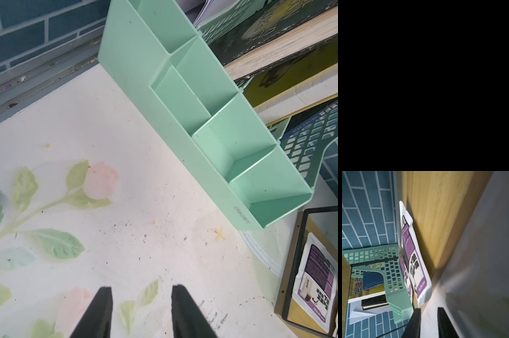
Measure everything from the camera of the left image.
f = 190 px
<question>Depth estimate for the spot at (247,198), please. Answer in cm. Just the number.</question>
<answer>34.4</answer>
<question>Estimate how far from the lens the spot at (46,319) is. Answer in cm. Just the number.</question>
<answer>15.7</answer>
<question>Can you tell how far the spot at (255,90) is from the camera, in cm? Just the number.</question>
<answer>34.5</answer>
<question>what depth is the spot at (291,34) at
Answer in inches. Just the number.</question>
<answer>9.1</answer>
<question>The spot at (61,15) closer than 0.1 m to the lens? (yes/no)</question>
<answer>No.</answer>
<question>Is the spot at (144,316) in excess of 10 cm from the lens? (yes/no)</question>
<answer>Yes.</answer>
